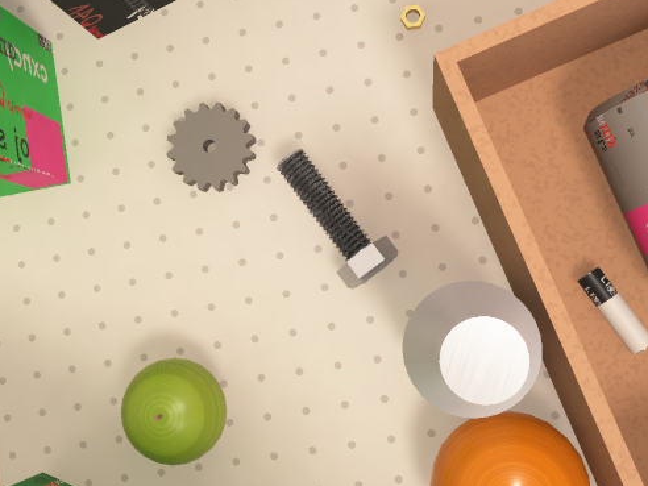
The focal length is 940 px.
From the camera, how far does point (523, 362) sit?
1.065ft

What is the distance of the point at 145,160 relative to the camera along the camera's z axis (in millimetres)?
583

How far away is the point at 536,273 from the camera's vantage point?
17.14 inches

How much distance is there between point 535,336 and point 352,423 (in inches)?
7.11

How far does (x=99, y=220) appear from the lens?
58.4 cm

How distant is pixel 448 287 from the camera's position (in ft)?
1.37

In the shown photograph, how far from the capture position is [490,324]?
12.86 inches

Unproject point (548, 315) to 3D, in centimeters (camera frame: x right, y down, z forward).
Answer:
(10.1, 3.3, 43.4)

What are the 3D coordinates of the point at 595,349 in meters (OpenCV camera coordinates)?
(0.153, 0.060, 0.544)

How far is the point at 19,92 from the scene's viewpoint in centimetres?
52.7

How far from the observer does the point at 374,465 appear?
55.6cm

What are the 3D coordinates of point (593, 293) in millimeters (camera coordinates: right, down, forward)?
(149, 28, 534)

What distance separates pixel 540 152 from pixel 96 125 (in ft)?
0.89

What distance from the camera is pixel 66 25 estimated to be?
595 mm
